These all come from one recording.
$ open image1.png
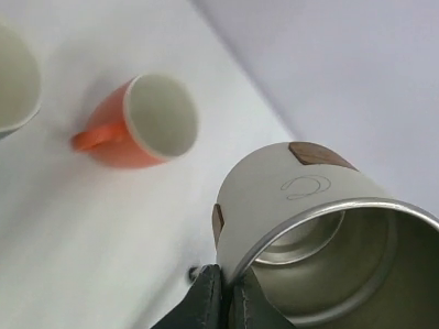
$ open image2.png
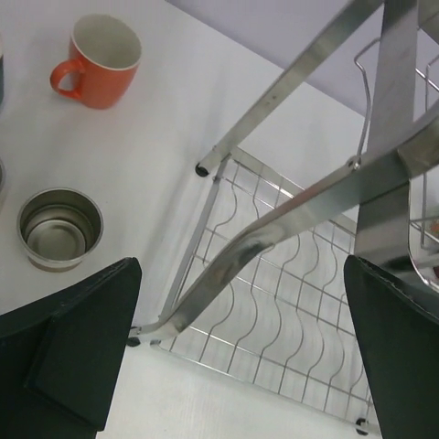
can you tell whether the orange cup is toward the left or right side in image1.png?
Left
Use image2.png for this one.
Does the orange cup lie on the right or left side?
Left
